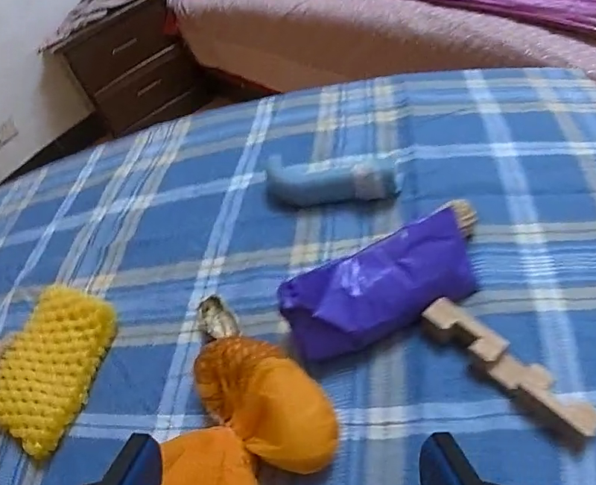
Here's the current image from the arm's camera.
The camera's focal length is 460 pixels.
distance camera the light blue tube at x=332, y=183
It's 22.4 cm away.
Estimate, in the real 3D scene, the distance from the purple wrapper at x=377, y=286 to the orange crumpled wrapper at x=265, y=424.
Looks like 6.2 cm.
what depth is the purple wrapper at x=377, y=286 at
Roughly 16.1 cm from the viewpoint.
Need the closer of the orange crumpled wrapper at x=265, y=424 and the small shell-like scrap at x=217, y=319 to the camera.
Going with the orange crumpled wrapper.
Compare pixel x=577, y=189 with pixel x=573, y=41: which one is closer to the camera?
I'd say pixel x=577, y=189.
